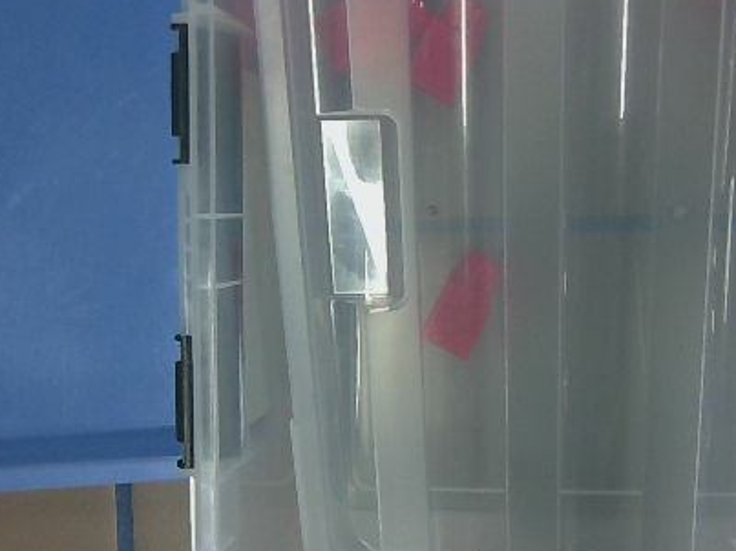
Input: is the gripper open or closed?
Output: can't tell, no gripper is clearly visible
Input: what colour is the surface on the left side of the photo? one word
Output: blue
Input: Depth estimate for the point at [59, 176], please. (in centimetres)
Output: 51.5
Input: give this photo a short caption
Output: a clear plastic bin with a few pinkish-red pieces showing through it, next to a blue surface.
Input: The point at [114, 70] is less than 30 cm from camera, true? (yes/no)
Output: No
